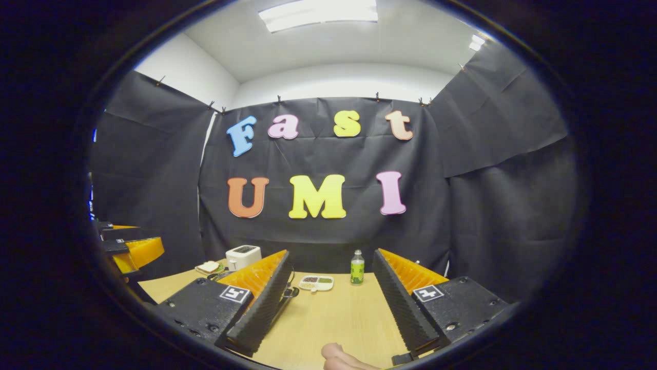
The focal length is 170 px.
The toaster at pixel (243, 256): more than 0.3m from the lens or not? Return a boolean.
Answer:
True
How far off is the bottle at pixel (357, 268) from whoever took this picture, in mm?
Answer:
The bottle at pixel (357, 268) sits about 655mm away.
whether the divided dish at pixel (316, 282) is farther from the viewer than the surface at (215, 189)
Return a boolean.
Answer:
False
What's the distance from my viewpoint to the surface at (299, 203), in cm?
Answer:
Roughly 104.4cm.
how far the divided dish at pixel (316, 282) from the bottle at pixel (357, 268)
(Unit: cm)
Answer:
Close to 21.6cm.
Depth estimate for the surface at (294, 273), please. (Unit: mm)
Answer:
It's 803mm away.
